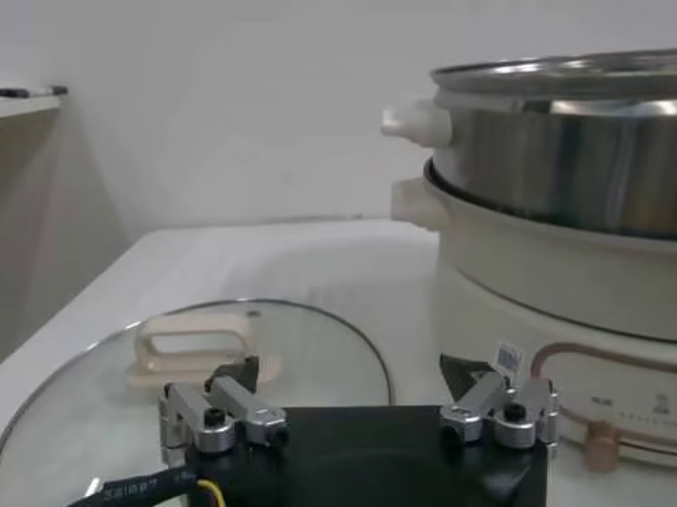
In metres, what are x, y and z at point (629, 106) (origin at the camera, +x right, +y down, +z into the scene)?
(0.125, -0.063, 0.197)

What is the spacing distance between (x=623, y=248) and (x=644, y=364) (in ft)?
0.216

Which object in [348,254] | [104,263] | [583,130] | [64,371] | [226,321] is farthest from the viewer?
[104,263]

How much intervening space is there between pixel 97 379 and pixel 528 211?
0.350 metres

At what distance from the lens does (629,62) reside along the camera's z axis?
39.6 cm

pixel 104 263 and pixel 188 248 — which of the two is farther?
pixel 104 263

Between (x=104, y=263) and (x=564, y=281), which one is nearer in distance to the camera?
(x=564, y=281)

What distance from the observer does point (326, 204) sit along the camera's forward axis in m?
0.689

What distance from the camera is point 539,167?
232 millimetres

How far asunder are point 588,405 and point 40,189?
2.496 ft

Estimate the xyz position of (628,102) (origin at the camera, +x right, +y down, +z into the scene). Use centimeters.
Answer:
(12.4, -6.5, 19.7)

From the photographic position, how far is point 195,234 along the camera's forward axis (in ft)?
2.207

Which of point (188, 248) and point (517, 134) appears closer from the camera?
point (517, 134)

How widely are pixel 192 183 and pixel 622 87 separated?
593 millimetres

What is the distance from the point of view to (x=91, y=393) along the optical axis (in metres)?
0.352

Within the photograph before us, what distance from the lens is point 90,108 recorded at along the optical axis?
0.636m

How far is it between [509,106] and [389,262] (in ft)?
1.077

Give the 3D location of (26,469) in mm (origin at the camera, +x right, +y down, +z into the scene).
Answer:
(-204, 141, 287)

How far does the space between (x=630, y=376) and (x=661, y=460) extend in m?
0.056

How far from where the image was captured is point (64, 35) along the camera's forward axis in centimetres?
59.9

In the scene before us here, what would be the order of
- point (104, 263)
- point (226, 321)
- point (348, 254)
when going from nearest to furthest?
point (226, 321) → point (348, 254) → point (104, 263)

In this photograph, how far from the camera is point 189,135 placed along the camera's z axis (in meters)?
0.651

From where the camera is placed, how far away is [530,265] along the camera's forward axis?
0.846 ft
